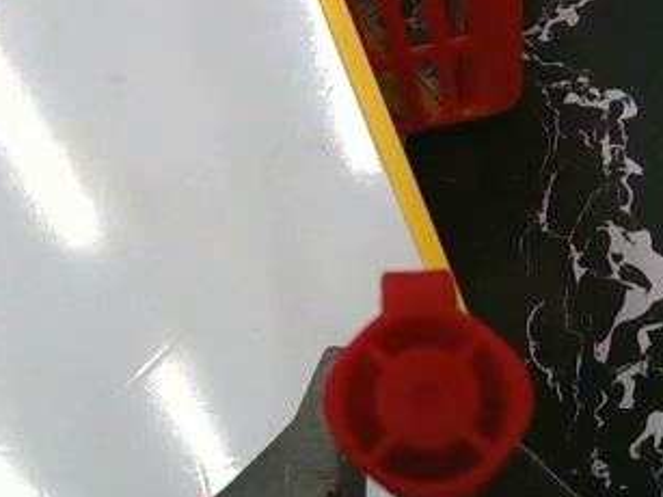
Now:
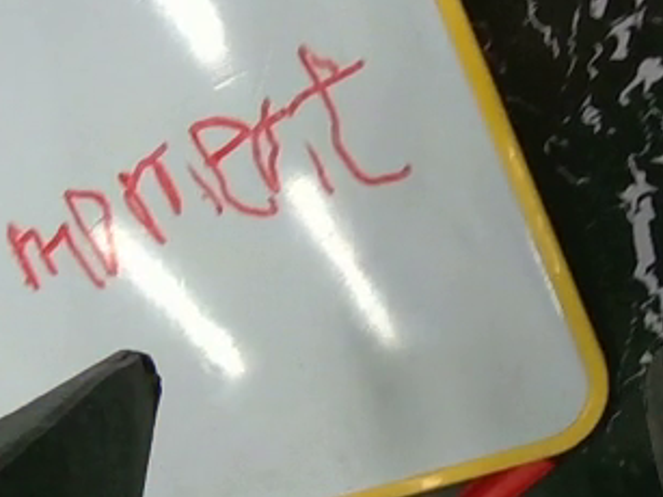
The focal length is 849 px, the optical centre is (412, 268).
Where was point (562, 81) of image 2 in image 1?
[568, 428]
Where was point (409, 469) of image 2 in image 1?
out of view
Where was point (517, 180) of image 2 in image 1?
out of view
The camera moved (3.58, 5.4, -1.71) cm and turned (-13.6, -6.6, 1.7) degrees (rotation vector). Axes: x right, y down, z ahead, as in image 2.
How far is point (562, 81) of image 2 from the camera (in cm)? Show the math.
Same point in image 1: (568, 428)
Lens distortion: small
Without the rotation = (568, 428) rotated by (13.6, 6.6, -1.7) degrees = (671, 220)
Shift in y = 220 − 81 = 139 px
Pixels from centre = 220 − 268 = -48 px
Depth = (focal length × move down − pixels from centre × move ahead) ÷ shift = (849 × 5.4 − (-48) × (-1.71)) ÷ 139 = (4584.6 − 82.08) ÷ 139 = 4502.52 ÷ 139 = 32.4 cm
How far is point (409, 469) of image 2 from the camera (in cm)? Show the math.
Same point in image 1: out of view, so can't triangulate
Depth by eye ≈ 27.8 cm
